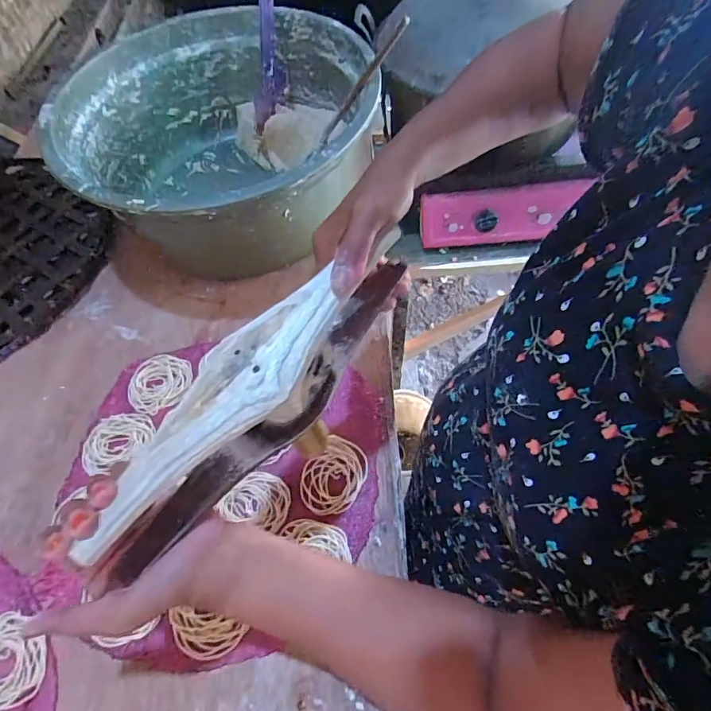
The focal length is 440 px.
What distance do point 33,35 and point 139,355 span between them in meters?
1.180

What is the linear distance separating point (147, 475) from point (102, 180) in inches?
20.03

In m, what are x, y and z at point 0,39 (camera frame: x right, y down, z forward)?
(-0.849, -0.756, 1.064)

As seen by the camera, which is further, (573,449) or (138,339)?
(138,339)

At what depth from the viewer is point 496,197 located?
929mm

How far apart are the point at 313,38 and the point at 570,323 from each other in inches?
22.58

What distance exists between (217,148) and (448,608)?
75.1cm

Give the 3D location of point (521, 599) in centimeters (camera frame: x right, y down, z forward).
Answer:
(15.1, 22.1, 40.4)

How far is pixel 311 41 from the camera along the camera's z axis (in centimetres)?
63.6

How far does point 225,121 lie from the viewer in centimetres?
74.9

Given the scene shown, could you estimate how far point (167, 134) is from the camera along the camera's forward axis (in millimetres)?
720

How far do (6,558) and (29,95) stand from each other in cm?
113.2

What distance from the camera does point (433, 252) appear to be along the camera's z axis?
981 millimetres

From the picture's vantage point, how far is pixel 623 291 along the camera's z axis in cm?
26.8

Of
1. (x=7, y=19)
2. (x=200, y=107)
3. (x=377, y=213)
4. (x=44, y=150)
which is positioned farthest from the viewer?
(x=7, y=19)

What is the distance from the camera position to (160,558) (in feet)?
0.968

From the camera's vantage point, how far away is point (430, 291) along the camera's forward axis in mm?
1729

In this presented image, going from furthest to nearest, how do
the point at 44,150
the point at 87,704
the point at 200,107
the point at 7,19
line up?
the point at 7,19 → the point at 200,107 → the point at 44,150 → the point at 87,704

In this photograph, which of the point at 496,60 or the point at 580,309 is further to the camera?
the point at 496,60

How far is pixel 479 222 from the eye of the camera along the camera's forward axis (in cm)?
95.2

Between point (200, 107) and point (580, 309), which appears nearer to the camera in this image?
point (580, 309)

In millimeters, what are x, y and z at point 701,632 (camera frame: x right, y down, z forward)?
(137, 110, 176)

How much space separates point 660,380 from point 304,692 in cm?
35.3
